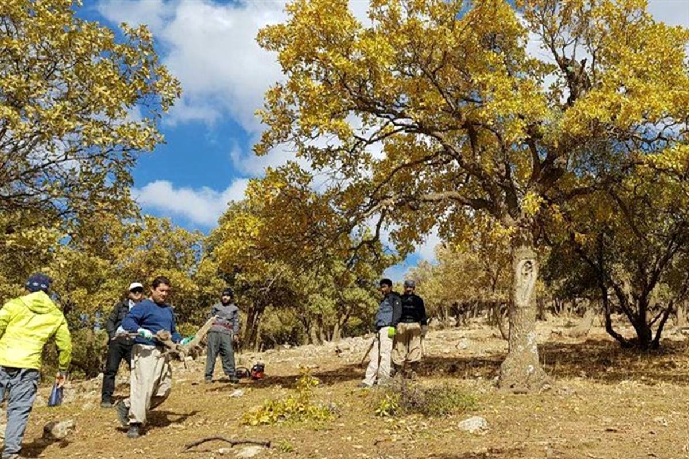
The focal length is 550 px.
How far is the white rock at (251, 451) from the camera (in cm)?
652.7
